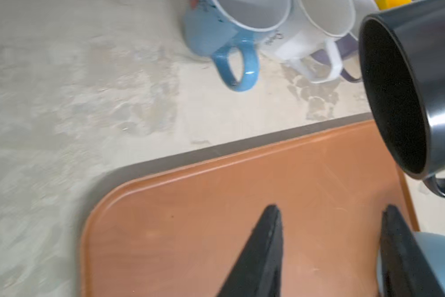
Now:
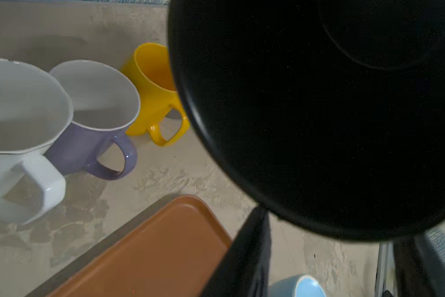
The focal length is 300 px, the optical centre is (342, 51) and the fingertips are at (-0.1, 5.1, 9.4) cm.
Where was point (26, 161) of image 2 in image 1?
[327, 42]
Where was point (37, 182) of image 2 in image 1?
[329, 59]
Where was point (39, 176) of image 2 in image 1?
[332, 56]
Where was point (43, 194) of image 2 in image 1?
[331, 69]
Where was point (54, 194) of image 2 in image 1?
[336, 72]
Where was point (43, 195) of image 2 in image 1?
[331, 69]
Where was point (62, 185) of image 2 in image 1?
[340, 68]
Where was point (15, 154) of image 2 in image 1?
[326, 34]
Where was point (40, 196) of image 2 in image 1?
[327, 70]
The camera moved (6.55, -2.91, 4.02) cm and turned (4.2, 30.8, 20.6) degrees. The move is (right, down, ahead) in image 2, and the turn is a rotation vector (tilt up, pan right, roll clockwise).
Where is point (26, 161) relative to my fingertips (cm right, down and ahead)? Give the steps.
Same point in image 1: (327, 42)
Lens distortion: small
Without the rotation = (327, 42) rotated by (-4.2, -30.8, -20.6) degrees = (148, 105)
Parallax in x = 148 - 26 = 122 px
Pixels from centre = 148 - 342 = -194 px
Depth = (focal length * move right - pixels from centre * move ahead) / parallax = (300 * 6.55 - (-194) * 4.02) / 122 = (1965 - (-779.88)) / 122 = 2744.88 / 122 = 22.5 cm
Right of the camera ≈ -23.8 cm
Down from the camera ≈ 7.8 cm
Offset = (right, down, depth) - fingertips = (-23.8, 7.8, 22.5) - (-0.1, 5.1, 9.4) = (-23.7, 2.7, 13.1) cm
Would the fingertips close on that exact spot? no
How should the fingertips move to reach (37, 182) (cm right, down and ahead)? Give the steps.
Same point in image 1: (329, 59)
Lens distortion: small
Without the rotation = (329, 59) rotated by (-4.2, -30.8, -20.6) degrees = (158, 123)
Parallax in x = 158 - 37 = 121 px
Pixels from centre = 158 - 342 = -184 px
Depth = (focal length * move right - pixels from centre * move ahead) / parallax = (300 * 6.55 - (-184) * 4.02) / 121 = (1965 - (-739.68)) / 121 = 2704.68 / 121 = 22.4 cm
Right of the camera ≈ -22.8 cm
Down from the camera ≈ 9.2 cm
Offset = (right, down, depth) - fingertips = (-22.8, 9.2, 22.4) - (-0.1, 5.1, 9.4) = (-22.7, 4.1, 13.0) cm
Would the fingertips close on that exact spot? no
